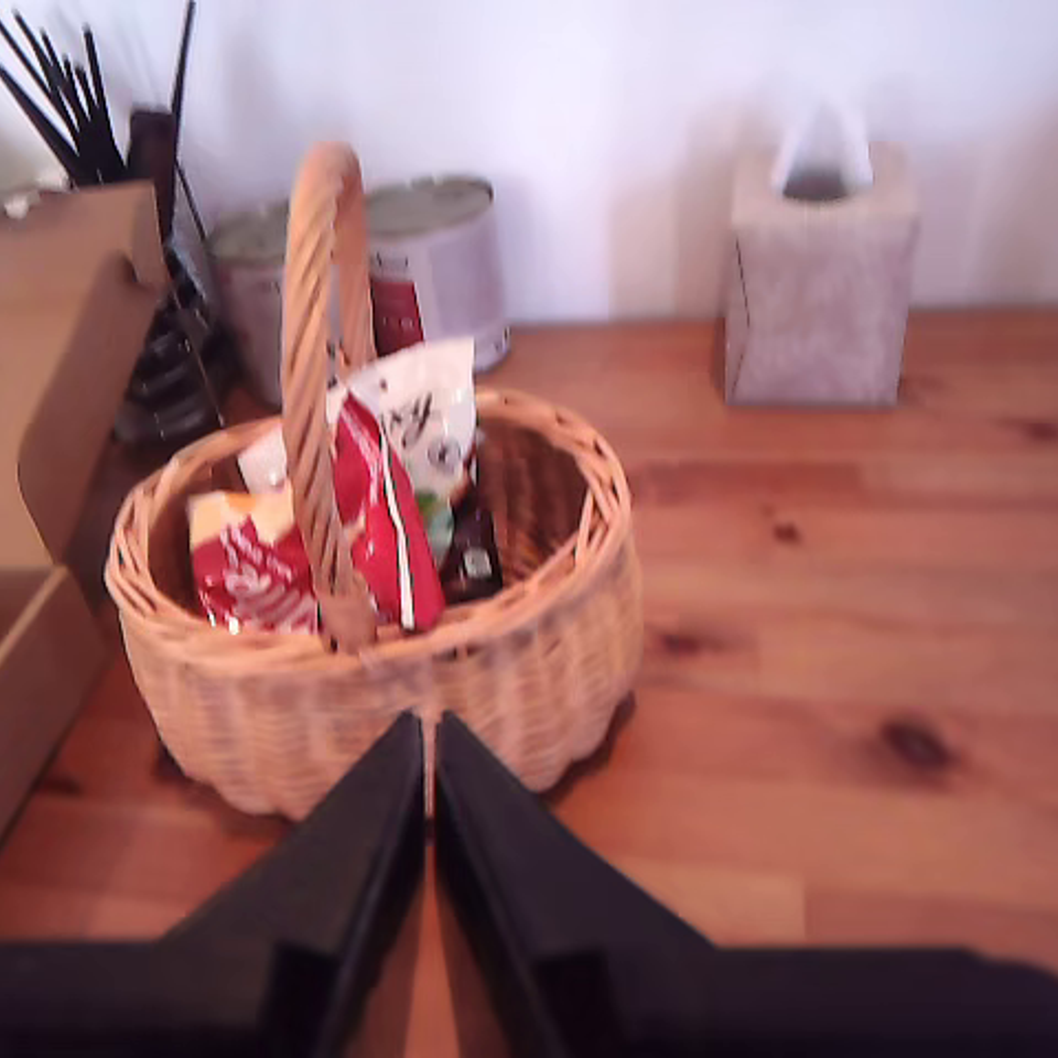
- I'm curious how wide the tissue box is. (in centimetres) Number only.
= 9.7
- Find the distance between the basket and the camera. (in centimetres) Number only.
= 33.4
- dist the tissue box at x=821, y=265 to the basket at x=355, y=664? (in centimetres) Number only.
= 38.0
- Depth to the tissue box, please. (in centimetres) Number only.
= 55.3
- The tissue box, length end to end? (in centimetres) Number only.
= 17.6
